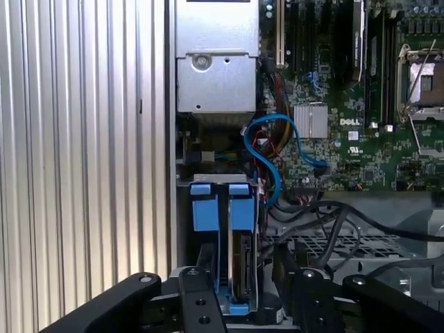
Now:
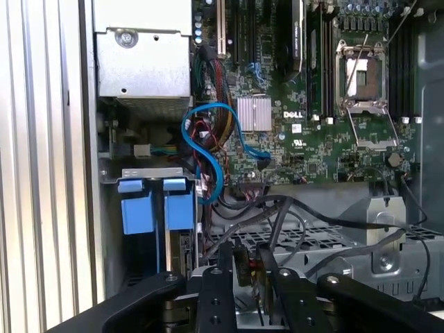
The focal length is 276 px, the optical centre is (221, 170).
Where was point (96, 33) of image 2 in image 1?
[177, 58]
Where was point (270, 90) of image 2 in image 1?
[326, 98]
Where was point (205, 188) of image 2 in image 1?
[262, 192]
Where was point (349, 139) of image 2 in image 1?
[411, 146]
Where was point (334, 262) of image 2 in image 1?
[390, 272]
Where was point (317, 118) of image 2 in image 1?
[375, 126]
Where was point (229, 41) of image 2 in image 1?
[288, 52]
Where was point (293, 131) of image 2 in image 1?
[350, 138]
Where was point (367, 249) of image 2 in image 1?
[427, 261]
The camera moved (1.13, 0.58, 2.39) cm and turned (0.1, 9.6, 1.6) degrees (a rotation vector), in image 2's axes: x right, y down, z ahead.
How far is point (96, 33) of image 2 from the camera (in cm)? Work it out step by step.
In image 1: (177, 58)
Lens distortion: small
With the camera's turn undone = (177, 58) rotated by (-0.1, -9.6, -1.6) degrees = (125, 56)
Shift in x = 125 − 96 = 29 px
Pixels from centre = 125 − 221 = -96 px
Depth = (focal length × move right − pixels from centre × move ahead) / shift = (276 × 1.13 − (-96) × 2.39) / 29 = (311.88 − (-229.44)) / 29 = 541.32 / 29 = 18.7 cm
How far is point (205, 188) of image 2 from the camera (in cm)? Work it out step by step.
In image 1: (262, 192)
Lens distortion: small
With the camera's turn undone = (262, 192) rotated by (-0.1, -9.6, -1.6) degrees = (216, 192)
Shift in x = 216 − 205 = 11 px
Pixels from centre = 216 − 221 = -5 px
Depth = (focal length × move right − pixels from centre × move ahead) / shift = (276 × 1.13 − (-5) × 2.39) / 11 = (311.88 − (-11.95)) / 11 = 323.83 / 11 = 29.4 cm
